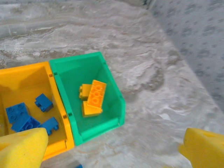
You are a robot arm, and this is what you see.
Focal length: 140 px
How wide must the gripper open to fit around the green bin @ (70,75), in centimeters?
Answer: Something like 11.9 cm.
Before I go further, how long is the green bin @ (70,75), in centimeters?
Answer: Roughly 18.2 cm at its longest.
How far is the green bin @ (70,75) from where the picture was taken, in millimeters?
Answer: That's 359 mm.
